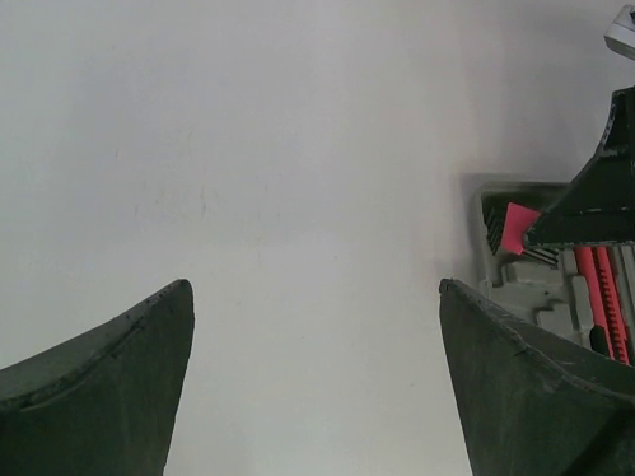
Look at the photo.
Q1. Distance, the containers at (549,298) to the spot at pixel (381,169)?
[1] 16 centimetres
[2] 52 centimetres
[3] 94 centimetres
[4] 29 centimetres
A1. [1] 16 centimetres

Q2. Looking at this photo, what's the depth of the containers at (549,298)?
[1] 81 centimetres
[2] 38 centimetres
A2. [2] 38 centimetres

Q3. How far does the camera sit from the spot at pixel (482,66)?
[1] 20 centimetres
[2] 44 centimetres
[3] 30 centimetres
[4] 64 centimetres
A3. [2] 44 centimetres

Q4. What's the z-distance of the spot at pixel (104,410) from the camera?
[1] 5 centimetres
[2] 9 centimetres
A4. [2] 9 centimetres

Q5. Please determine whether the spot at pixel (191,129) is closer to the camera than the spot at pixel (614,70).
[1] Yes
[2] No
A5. [1] Yes

